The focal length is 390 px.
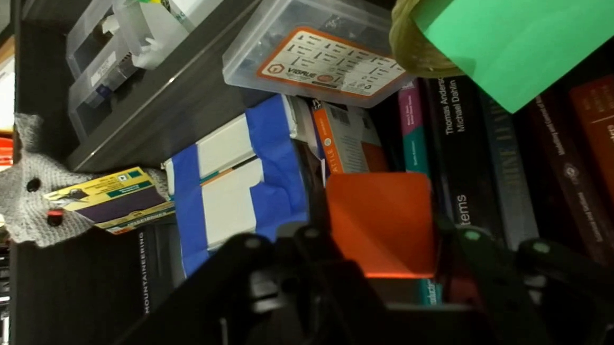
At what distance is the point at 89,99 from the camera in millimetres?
657

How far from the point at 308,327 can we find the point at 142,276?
25.13 inches

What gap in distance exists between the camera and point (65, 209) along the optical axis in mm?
488

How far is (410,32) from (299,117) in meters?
0.166

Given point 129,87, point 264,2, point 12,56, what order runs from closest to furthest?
point 264,2
point 129,87
point 12,56

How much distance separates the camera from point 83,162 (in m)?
0.435

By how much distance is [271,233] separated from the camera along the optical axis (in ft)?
1.192

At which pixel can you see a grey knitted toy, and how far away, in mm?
(17, 200), 490 mm

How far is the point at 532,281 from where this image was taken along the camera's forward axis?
0.117 m

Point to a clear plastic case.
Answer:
(332, 59)

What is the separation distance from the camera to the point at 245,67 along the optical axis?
0.951ft

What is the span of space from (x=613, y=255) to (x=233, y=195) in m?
0.320

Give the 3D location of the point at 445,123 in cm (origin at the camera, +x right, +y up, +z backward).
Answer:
(12.0, 4.2, -34.0)

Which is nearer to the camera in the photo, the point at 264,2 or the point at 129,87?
the point at 264,2

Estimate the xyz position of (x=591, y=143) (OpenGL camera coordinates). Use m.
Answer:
(0.215, 0.022, -0.297)

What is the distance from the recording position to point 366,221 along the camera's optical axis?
0.143 m

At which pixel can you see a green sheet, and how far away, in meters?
[523, 42], 0.201 meters

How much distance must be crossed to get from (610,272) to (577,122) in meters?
0.243

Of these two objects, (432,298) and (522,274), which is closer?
(522,274)

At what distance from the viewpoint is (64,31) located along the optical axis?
0.735 m

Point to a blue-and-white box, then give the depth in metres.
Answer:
[279, 178], 0.366 metres

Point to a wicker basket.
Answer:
(411, 33)
